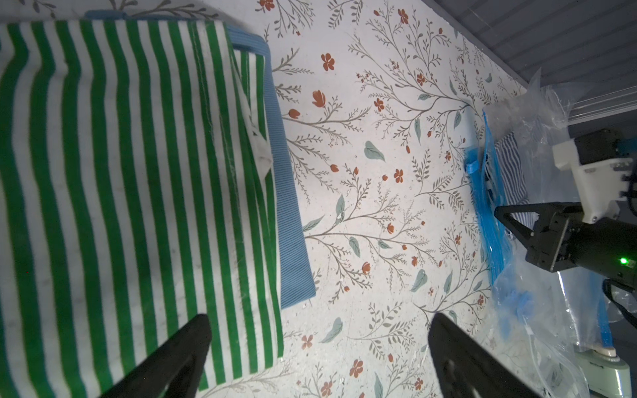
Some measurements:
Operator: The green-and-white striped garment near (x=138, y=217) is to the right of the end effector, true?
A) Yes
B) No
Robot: B
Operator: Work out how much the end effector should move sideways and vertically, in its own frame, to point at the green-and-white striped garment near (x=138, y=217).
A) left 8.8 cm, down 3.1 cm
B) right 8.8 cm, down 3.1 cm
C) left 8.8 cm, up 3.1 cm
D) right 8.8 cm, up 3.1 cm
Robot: C
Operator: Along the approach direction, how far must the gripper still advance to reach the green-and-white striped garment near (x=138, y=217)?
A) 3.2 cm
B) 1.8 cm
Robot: A
